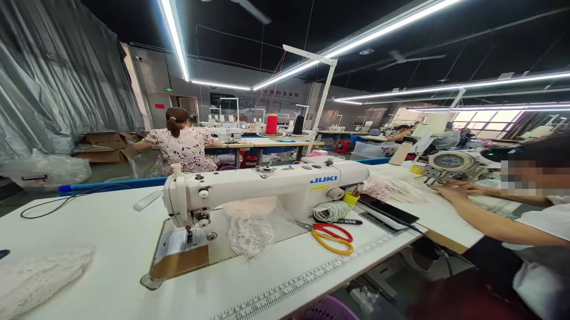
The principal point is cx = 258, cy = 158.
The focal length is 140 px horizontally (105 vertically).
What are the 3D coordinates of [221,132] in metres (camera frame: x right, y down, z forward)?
(-0.412, -0.390, 1.550)

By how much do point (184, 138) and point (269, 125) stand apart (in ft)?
2.40

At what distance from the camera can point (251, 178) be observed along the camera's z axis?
10.99 inches

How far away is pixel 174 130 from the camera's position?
3.281ft

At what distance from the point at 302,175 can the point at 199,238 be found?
32.4 centimetres

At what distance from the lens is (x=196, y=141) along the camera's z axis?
1066 millimetres

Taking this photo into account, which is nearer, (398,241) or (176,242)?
(176,242)

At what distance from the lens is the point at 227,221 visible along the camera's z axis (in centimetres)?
39.0

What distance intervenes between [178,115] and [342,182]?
120.5cm

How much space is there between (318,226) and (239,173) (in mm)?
315

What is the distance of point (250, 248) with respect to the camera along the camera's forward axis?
1.031ft

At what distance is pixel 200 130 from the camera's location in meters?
1.10

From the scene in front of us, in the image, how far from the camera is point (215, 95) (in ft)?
17.81

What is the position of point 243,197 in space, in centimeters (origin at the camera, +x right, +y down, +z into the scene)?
(-3.1, 10.6, 28.4)

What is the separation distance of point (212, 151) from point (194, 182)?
1506 mm

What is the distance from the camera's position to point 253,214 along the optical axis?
417 millimetres

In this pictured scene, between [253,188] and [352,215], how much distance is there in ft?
1.37

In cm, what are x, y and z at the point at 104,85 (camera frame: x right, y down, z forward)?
(-275.8, -173.2, 249.8)

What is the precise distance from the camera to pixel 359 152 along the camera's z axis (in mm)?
3490
